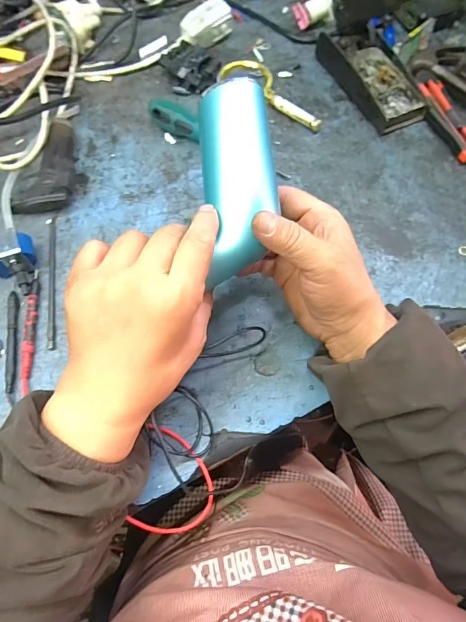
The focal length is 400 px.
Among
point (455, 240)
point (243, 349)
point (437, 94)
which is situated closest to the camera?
point (243, 349)

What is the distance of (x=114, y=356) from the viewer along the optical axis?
251mm

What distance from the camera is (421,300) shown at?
410 millimetres

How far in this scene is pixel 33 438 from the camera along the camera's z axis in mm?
245

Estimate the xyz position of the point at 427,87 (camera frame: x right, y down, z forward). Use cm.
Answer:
(24.8, -28.5, 50.8)

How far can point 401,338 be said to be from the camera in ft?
0.995

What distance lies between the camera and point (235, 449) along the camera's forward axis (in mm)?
356

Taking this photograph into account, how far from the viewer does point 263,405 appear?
1.202 feet

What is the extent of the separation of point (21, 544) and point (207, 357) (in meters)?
0.200

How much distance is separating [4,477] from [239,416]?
0.614 feet

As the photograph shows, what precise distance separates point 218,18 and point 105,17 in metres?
0.160

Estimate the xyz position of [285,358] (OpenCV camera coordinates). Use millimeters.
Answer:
(50, 46, 384)

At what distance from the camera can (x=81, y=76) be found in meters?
0.511

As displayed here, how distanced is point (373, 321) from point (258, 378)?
0.120 m

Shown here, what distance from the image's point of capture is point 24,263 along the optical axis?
0.389m

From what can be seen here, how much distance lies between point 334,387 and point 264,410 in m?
0.070

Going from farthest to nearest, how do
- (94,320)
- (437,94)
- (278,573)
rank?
(437,94), (278,573), (94,320)

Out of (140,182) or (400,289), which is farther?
(140,182)

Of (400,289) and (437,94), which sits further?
(437,94)

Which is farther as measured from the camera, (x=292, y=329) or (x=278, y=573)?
(x=292, y=329)

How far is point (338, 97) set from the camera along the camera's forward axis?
0.522m

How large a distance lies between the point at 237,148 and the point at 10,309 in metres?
0.266

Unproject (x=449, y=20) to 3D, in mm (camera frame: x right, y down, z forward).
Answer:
(313, -420, 577)
